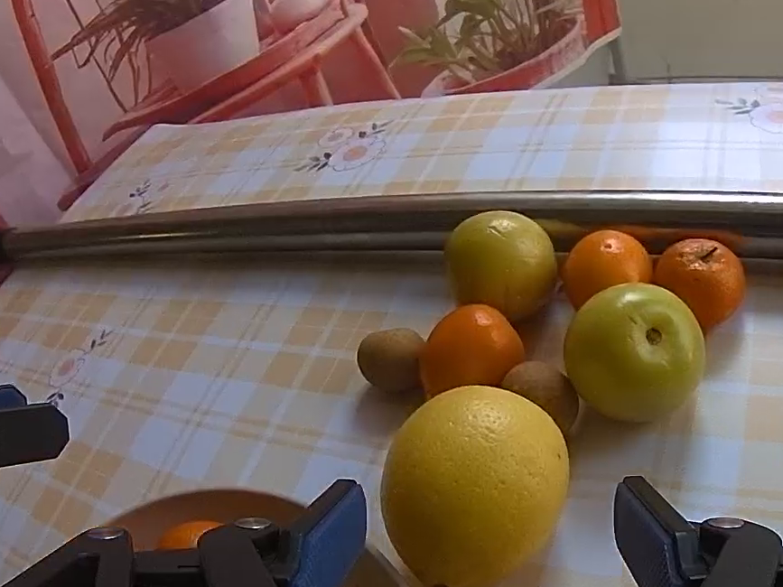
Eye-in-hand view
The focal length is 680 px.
If the robot turned its wrist camera as little as possible so that the green apple just slipped out of view, would it turn left or right?

left

With the least rotation, the arm should get the green apple off the edge of the image. Should the camera yaw left or right?

left

